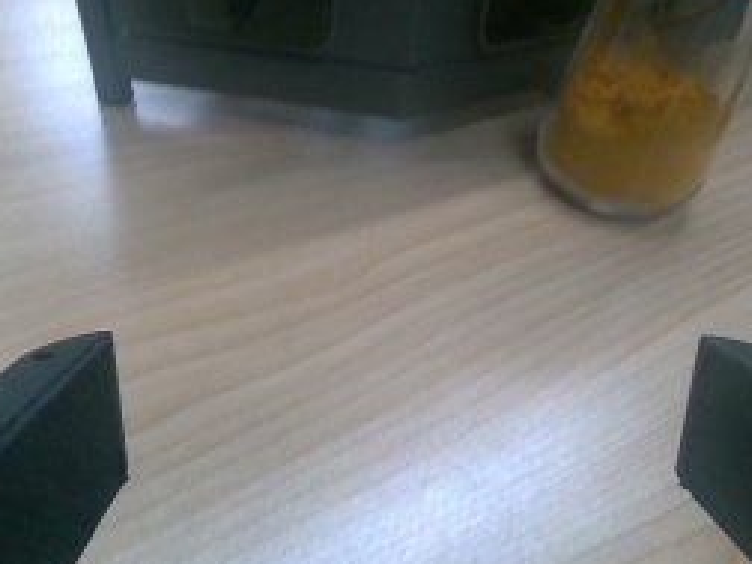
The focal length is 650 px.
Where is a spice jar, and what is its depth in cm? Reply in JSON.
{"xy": [681, 16], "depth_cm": 20.6}
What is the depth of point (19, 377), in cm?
8.0
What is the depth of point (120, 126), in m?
0.278
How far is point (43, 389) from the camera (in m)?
0.077
